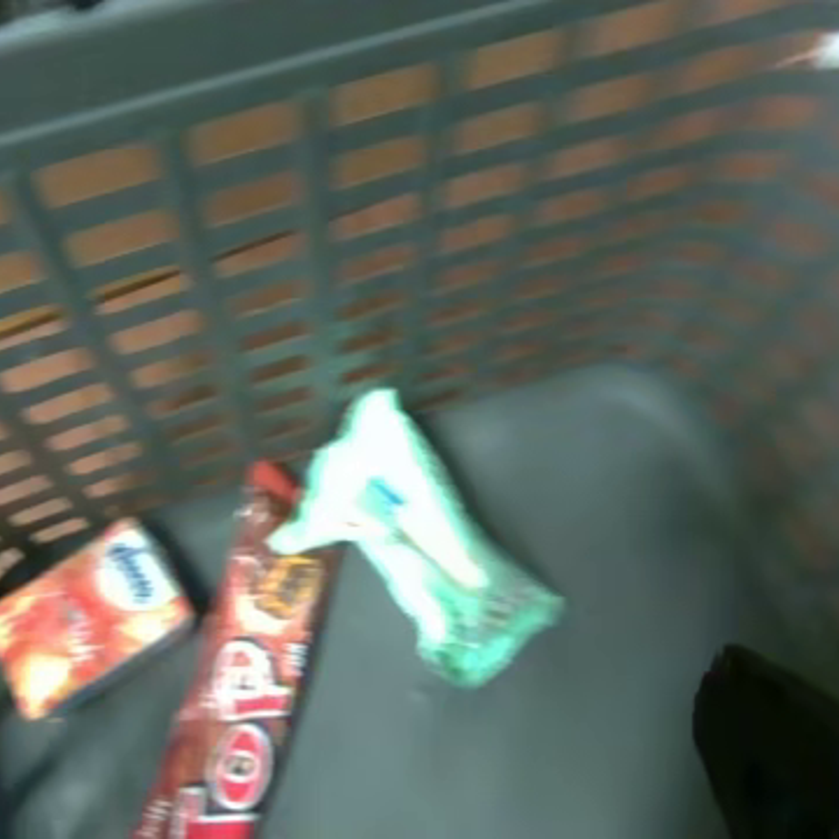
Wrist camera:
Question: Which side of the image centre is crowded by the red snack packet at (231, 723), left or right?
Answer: left

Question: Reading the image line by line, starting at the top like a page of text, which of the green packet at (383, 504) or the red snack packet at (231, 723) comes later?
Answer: the red snack packet

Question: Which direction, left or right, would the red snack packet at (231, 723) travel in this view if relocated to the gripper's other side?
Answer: right

